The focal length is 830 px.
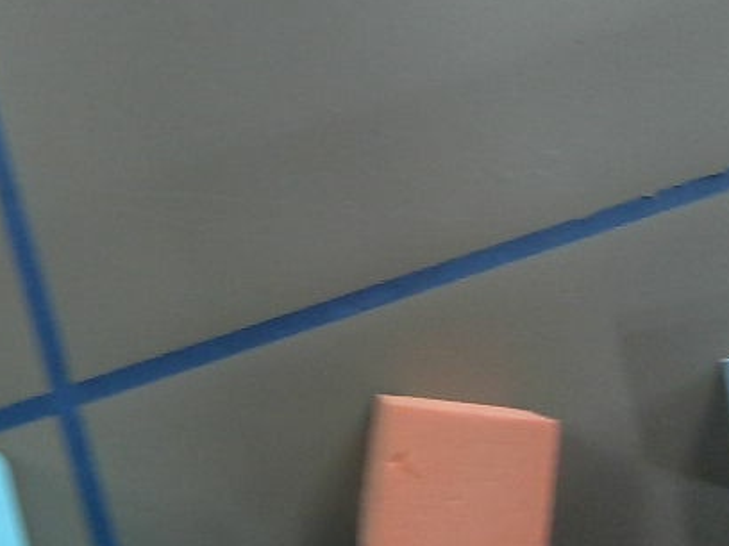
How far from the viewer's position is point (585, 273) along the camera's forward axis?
37.6 cm

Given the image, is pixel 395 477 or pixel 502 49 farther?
pixel 502 49

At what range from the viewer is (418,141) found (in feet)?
1.238

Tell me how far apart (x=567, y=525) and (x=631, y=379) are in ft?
0.231

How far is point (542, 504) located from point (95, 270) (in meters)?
0.211

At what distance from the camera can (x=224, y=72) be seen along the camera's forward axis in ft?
1.227

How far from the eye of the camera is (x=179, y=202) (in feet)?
1.212

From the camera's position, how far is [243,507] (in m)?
0.360

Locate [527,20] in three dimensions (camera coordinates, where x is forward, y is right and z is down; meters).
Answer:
(0.384, 0.076, -0.117)

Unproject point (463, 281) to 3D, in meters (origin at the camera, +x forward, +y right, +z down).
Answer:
(0.373, 0.044, 0.004)

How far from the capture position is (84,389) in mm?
360

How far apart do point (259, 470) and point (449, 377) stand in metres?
0.092

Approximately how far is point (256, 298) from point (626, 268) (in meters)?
0.167

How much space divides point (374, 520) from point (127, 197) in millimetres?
176

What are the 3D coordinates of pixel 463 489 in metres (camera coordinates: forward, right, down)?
(0.312, 0.037, 0.081)

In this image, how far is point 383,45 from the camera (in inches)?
14.92

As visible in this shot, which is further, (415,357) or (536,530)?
(415,357)

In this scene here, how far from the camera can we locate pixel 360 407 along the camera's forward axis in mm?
366

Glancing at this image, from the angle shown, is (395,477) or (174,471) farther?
(174,471)

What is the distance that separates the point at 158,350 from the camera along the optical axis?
364 mm

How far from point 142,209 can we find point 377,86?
0.120 m
